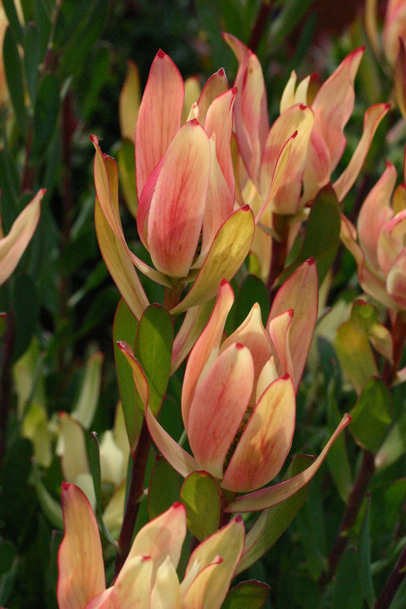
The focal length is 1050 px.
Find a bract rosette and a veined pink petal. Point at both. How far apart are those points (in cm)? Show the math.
Bract rosette: pixel (176, 193), depth ≈ 35.6 cm
Veined pink petal: pixel (179, 201), depth ≈ 35.7 cm
Offset in the image plane ≈ 0.3 cm
Depth offset = 35.7 − 35.6 = 0.1 cm
Total distance = √(offset in the image plane² + depth offset²) = √(0.3² + 0.1²) = 0.3 cm
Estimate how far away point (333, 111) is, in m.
0.455
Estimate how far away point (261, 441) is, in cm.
34.7
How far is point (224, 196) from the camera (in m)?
0.364
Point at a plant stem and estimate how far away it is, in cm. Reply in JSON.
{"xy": [134, 496], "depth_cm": 40.2}
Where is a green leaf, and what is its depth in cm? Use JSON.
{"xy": [125, 371], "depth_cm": 39.2}
